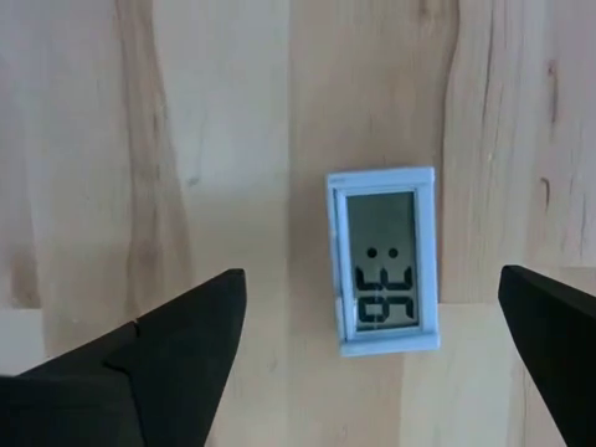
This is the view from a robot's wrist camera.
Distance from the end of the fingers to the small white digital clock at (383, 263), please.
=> 2.6 centimeters
